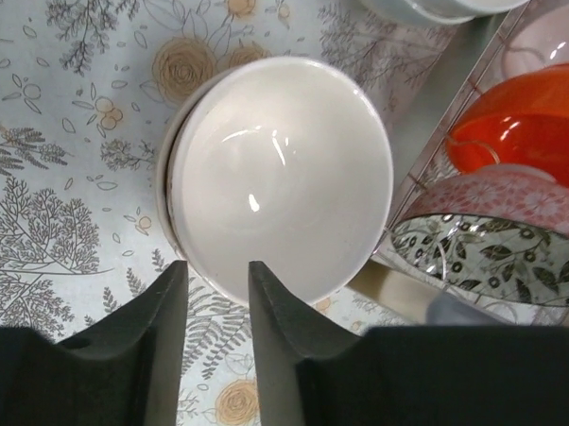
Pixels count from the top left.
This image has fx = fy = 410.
<question>Which way should the gripper drift, right or left, to bump into the painted bowl at (523, 236)?</question>
<answer>right</answer>
<question>If arms enter from the left and right edges of the photo and the nearer arm always does the grasp, should the right arm take the painted bowl at (523, 236)?</question>
<answer>yes</answer>
